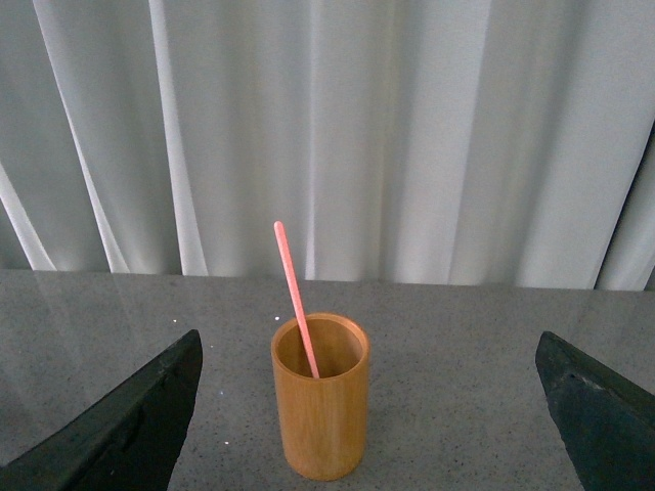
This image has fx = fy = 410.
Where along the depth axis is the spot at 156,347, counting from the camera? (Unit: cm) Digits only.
52.4
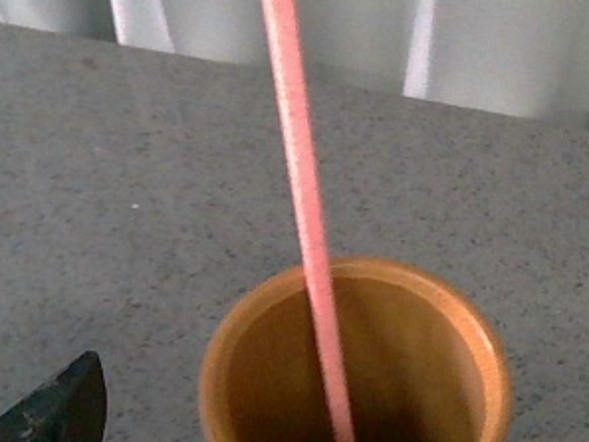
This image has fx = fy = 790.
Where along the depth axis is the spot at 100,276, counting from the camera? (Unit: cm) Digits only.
40.6
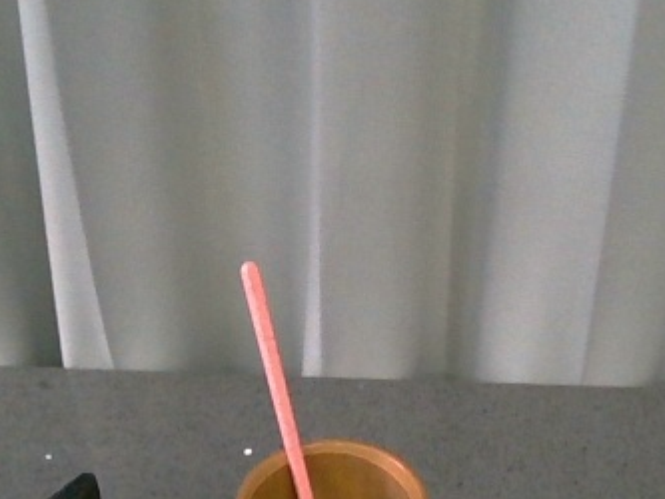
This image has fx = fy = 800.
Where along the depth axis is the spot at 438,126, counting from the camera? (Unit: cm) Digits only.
56.5
